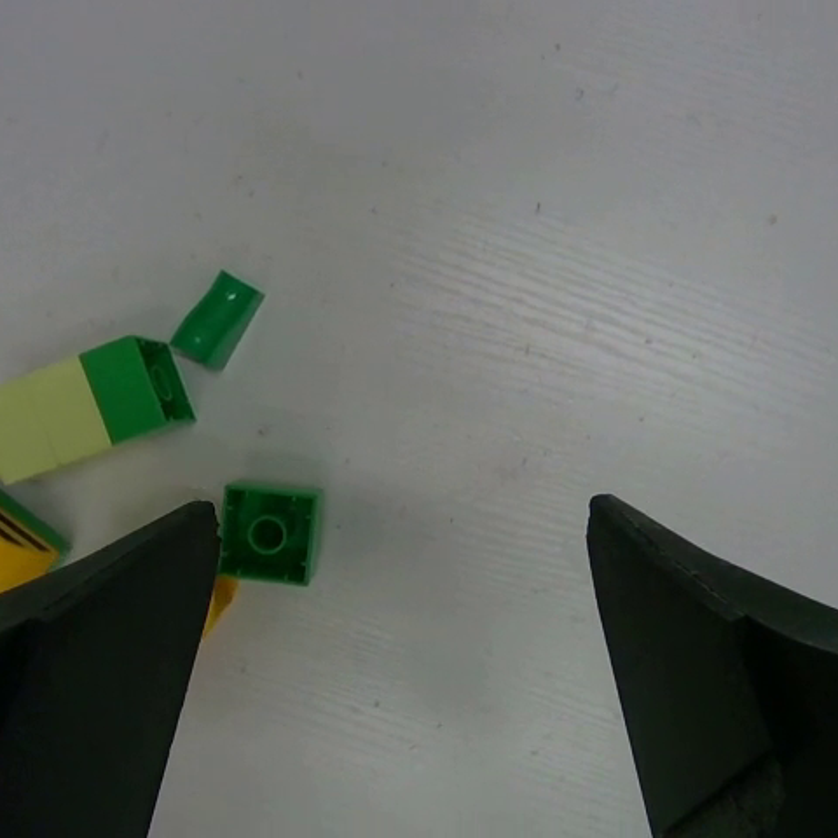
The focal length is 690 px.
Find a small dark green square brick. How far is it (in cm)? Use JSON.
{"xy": [269, 522], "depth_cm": 23.8}
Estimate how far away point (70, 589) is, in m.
0.095
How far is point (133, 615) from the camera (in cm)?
10.7
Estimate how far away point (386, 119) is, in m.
0.254
